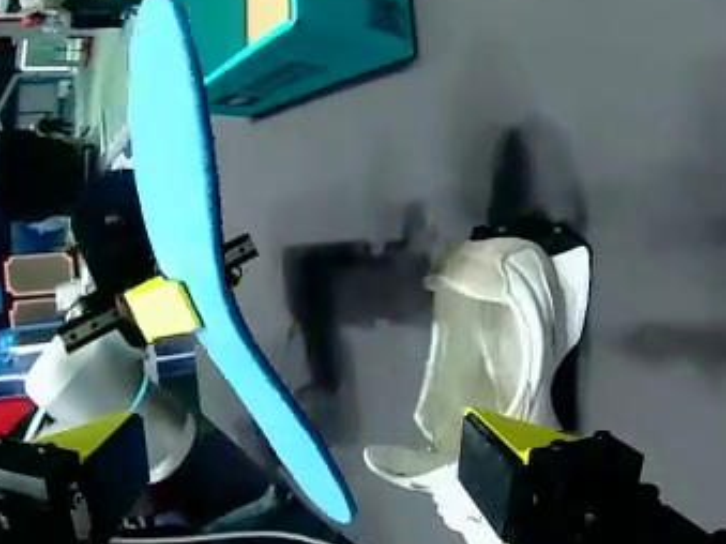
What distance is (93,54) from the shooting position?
5736mm

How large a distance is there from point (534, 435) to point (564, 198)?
26.4cm

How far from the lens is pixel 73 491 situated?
68 mm

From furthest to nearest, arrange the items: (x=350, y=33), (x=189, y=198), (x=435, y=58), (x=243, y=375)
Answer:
1. (x=435, y=58)
2. (x=350, y=33)
3. (x=243, y=375)
4. (x=189, y=198)

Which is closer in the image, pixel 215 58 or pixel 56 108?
pixel 215 58

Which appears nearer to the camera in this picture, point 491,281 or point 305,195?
point 491,281

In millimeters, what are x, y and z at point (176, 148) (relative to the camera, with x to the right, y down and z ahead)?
(-67, -45, 150)

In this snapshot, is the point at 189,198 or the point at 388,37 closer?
the point at 189,198

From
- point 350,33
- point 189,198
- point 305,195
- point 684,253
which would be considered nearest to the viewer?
point 189,198

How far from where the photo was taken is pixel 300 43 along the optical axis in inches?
14.44

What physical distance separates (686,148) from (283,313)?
56.2 cm

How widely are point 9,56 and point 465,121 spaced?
796.9cm

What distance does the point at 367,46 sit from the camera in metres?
0.38

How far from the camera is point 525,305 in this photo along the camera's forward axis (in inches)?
10.33

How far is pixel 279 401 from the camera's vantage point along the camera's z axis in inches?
6.86

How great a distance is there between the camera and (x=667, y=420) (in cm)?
26.0

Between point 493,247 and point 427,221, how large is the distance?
0.529 feet

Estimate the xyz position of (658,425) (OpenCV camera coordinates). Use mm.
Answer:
(217, 111, 265)

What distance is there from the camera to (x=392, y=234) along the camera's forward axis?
1.544 ft

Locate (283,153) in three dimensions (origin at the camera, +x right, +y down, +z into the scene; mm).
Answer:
(-110, -169, 621)

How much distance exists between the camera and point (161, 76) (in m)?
0.15

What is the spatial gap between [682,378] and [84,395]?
482mm

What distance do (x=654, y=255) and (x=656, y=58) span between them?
13.4 centimetres
